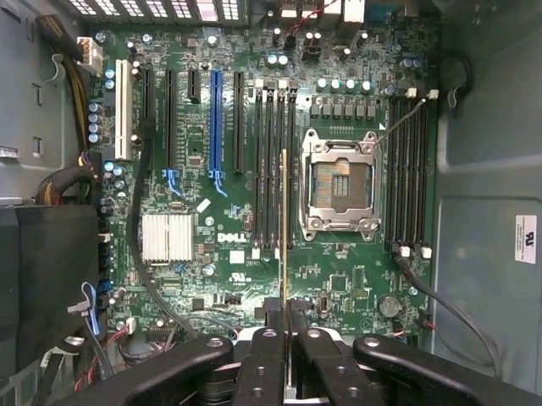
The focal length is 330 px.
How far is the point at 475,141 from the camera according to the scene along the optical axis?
26.8 centimetres

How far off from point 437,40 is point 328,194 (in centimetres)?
18.0

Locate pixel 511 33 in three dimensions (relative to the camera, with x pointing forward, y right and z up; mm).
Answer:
(228, 167, 120)

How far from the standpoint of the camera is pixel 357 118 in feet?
1.02

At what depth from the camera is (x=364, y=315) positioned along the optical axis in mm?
321

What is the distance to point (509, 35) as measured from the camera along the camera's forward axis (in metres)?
0.23

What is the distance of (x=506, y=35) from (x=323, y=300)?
25.0 cm

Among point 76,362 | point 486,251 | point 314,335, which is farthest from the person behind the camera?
point 76,362

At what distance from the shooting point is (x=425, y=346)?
330 mm

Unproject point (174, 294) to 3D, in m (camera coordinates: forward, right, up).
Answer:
(0.313, -0.089, -0.082)

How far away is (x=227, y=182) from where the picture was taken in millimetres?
310

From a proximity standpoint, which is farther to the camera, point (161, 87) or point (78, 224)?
point (161, 87)

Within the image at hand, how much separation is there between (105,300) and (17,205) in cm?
12.1

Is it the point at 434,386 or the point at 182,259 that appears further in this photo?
the point at 182,259

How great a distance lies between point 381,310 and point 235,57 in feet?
0.90

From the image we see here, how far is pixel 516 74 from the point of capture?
0.739ft

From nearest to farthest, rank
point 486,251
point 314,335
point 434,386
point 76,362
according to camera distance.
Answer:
point 434,386, point 314,335, point 486,251, point 76,362

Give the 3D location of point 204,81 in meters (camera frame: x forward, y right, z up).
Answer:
(0.305, -0.060, 0.115)

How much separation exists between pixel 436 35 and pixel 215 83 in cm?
21.3

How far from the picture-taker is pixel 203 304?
1.030ft

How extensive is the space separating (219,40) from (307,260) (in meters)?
0.22

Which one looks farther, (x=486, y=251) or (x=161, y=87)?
(x=161, y=87)

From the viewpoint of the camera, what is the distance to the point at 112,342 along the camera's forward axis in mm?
311
